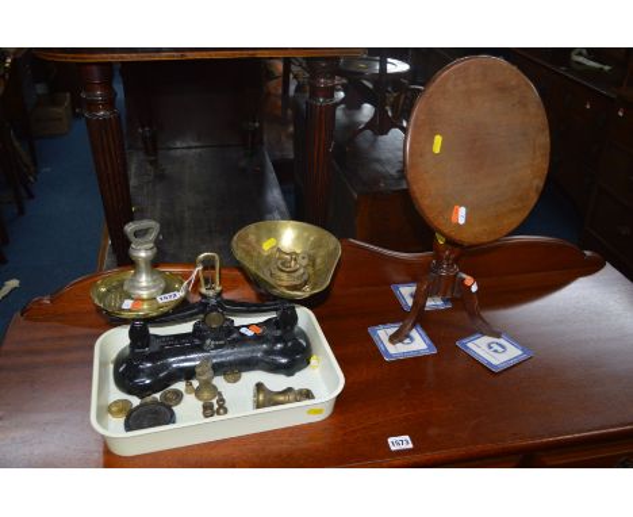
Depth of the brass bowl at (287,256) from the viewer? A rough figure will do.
1.7 m

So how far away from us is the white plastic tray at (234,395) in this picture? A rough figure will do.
1.5 m

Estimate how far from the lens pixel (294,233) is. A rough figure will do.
1.7 m

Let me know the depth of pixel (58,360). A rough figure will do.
1.6 m

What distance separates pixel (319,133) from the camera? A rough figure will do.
2.0 m

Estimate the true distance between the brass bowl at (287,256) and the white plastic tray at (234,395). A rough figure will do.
0.3 m

